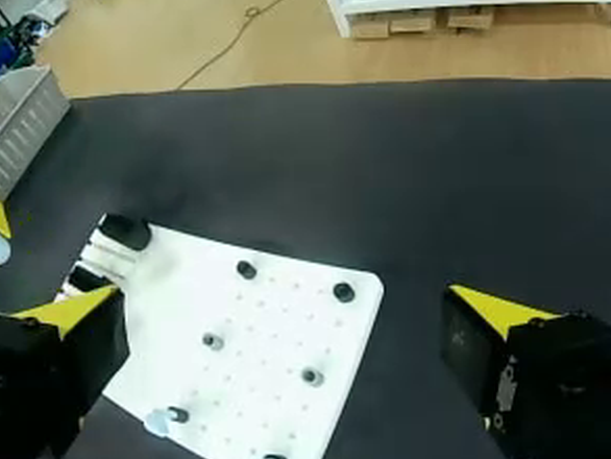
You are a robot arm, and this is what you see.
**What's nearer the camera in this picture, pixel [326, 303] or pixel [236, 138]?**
For pixel [326, 303] versus pixel [236, 138], closer to the camera is pixel [326, 303].

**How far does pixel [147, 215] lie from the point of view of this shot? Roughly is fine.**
The distance from the camera to pixel [147, 215] comes out to 0.42 m.

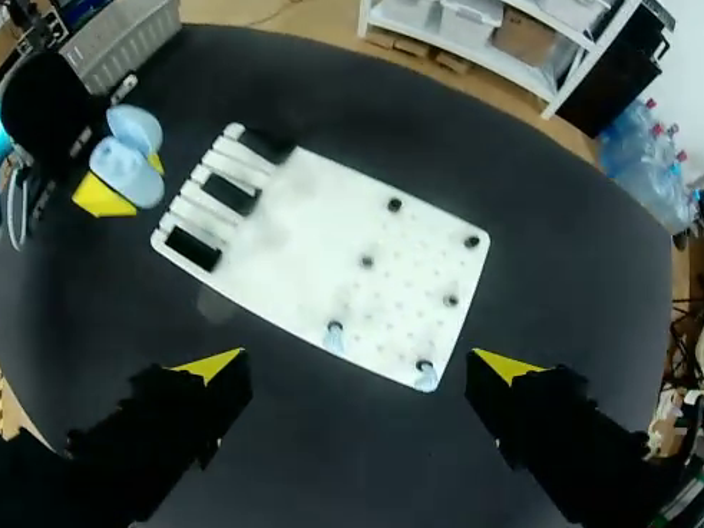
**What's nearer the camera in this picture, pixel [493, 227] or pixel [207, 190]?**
For pixel [493, 227] versus pixel [207, 190], closer to the camera is pixel [207, 190].

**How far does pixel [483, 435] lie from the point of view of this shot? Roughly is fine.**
The distance from the camera to pixel [483, 435] comes out to 0.23 m.

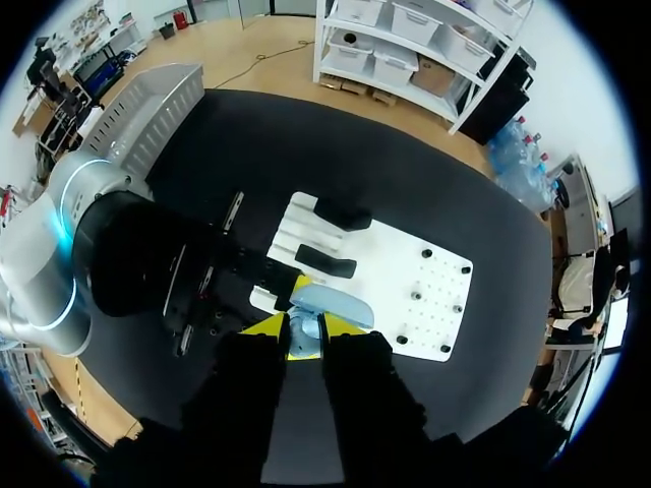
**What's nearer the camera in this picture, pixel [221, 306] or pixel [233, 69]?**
For pixel [221, 306] versus pixel [233, 69], closer to the camera is pixel [221, 306].

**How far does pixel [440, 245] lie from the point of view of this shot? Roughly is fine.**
The distance from the camera to pixel [440, 245] comes out to 0.28 m.

